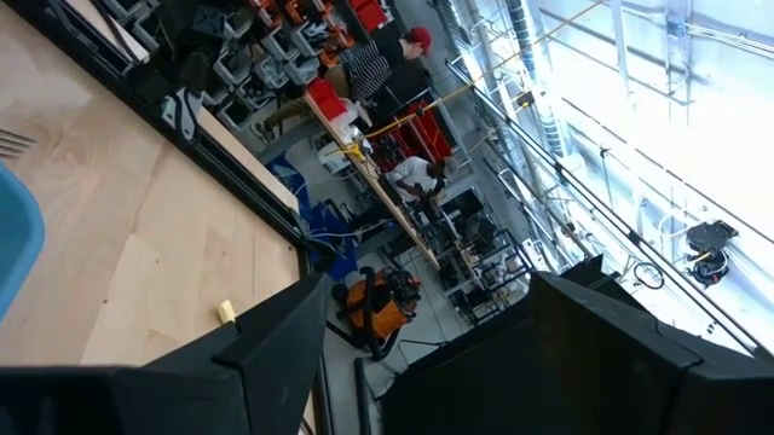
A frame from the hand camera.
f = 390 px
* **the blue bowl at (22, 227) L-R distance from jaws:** left 11.3in
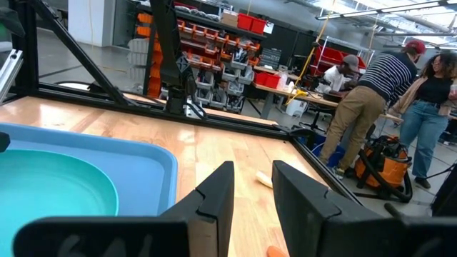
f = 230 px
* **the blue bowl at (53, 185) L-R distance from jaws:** left 9.6in
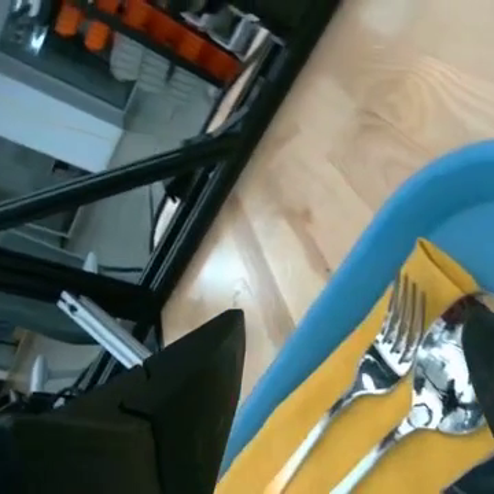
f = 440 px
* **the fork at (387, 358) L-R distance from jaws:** right 1.0in
